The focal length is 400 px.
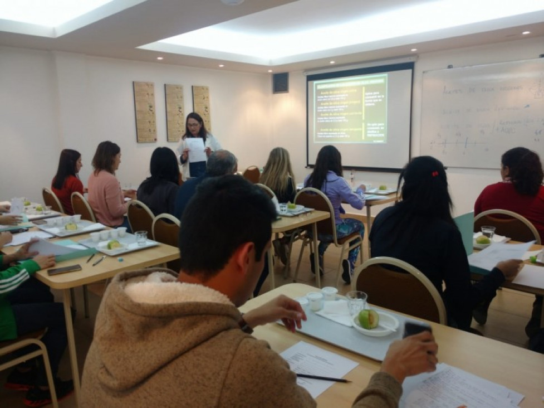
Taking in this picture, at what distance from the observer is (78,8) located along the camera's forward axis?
4.34 m

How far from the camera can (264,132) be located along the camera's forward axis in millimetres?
7648

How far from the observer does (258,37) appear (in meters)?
6.07

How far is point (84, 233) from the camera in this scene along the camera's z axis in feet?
9.17

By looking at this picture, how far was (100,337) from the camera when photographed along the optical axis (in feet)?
2.40

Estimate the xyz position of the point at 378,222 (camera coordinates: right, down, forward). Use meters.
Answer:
(0.52, 0.09, 1.94)

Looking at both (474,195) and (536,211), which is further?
(474,195)

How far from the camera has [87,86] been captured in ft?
17.5

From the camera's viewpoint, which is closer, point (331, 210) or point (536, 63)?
point (331, 210)

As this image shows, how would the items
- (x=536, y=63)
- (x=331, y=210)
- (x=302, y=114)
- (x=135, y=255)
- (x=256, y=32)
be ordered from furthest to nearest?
1. (x=302, y=114)
2. (x=256, y=32)
3. (x=536, y=63)
4. (x=331, y=210)
5. (x=135, y=255)

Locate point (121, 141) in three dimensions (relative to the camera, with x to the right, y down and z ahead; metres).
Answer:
(-2.18, -0.90, 5.76)

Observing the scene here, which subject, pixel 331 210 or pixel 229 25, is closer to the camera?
pixel 331 210

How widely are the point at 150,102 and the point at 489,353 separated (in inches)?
225

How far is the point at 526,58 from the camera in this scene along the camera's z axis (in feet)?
15.9

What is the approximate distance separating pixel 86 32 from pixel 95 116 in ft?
5.03

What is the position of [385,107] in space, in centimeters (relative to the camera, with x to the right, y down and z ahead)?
(176, -149, 614)

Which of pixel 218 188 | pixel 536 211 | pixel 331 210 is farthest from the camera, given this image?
pixel 331 210

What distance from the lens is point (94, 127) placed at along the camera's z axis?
5.48m

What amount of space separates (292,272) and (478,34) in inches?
137

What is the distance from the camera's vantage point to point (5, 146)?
4879 mm

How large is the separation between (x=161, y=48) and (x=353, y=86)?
302 centimetres

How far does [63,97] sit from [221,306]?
528 cm

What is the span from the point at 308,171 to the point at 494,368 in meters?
6.28
